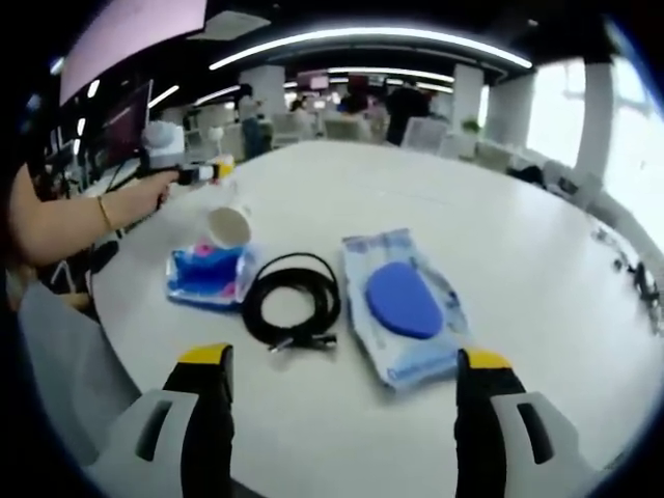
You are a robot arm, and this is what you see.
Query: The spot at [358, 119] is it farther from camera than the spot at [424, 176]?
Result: Yes.
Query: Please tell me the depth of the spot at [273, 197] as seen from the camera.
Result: 46.7 cm.
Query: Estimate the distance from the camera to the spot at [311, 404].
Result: 15.1 cm.
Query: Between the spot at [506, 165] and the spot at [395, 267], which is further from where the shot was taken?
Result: The spot at [506, 165].
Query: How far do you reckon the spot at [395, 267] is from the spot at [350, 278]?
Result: 6.2 cm.
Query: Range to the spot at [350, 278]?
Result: 24.9 cm.
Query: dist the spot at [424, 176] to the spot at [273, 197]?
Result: 45.1 cm.
